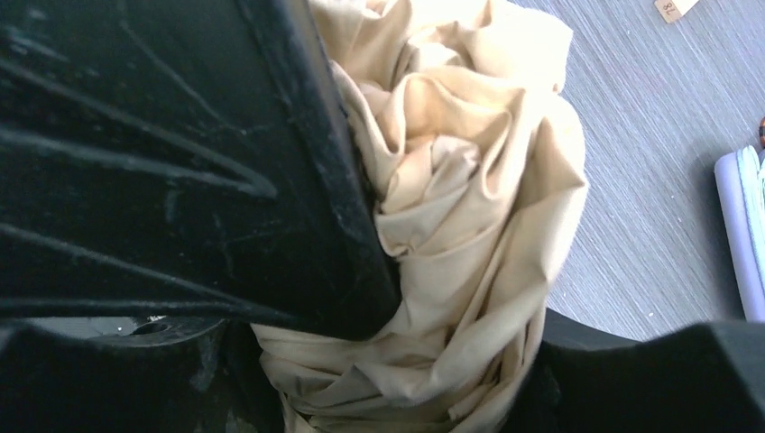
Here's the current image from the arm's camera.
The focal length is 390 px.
(1) How far do the arm's fingertips sit from the fabric seen at x=450, y=65? Tell me briefly.
Solution: 9.3 centimetres away.
